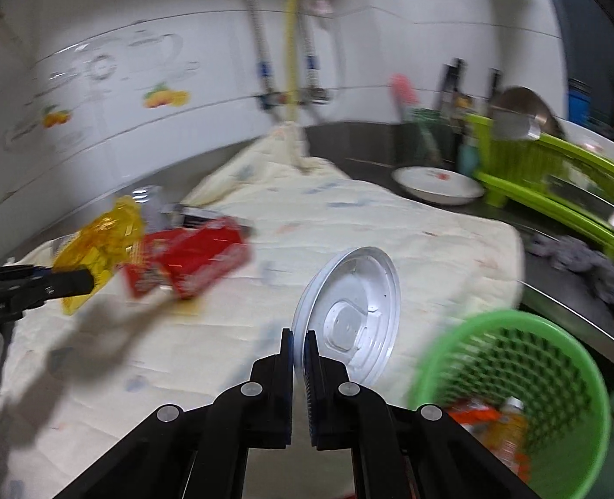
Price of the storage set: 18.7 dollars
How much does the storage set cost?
The storage set costs 18.7 dollars.

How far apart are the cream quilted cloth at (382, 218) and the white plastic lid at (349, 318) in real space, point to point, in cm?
It's about 28.8 centimeters.

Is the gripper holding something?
Yes, the gripper is holding a round white lid.

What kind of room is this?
It looks like a kitchen with tiled walls and a dark counter.

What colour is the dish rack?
Lime green.

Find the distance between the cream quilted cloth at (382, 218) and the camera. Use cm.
Approximately 41.0 centimeters.

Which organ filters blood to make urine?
The kidney.

